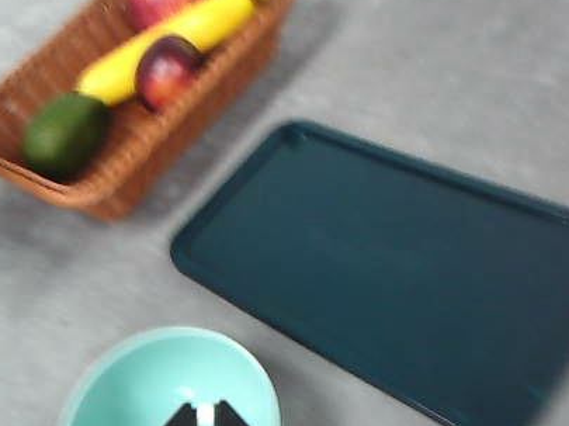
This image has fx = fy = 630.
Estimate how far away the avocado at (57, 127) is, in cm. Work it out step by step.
Actual size ≈ 5.3 cm
Edges: (40, 111), (89, 157)
Apparent size = √((89 − 40)² + (157 − 111)²) = 67 px
Distance = focal length × actual size / apparent size = 630 × 5.3 / 67 = 49.8 cm
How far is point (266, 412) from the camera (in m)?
0.34
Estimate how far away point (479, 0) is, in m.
0.54
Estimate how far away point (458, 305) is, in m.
0.38
